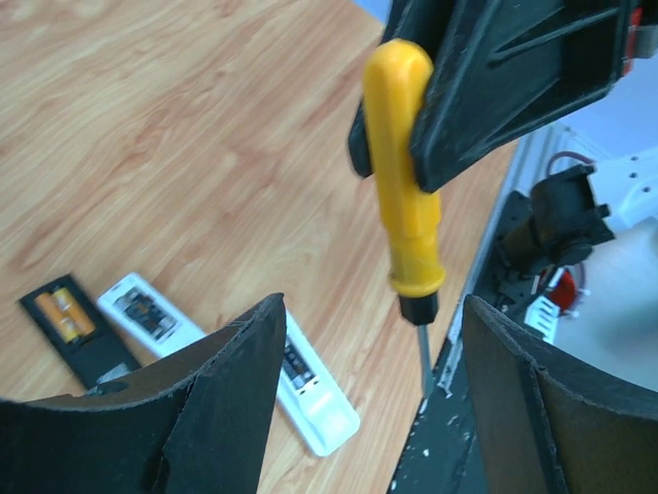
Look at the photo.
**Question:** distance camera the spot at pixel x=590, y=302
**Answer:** 0.558 m.

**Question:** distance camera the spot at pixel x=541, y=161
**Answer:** 0.652 m.

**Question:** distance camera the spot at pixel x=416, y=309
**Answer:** 0.141 m.

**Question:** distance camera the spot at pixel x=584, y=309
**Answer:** 0.549 m.

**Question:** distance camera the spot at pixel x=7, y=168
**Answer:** 0.410 m.

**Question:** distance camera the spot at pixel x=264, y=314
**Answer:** 0.123 m.

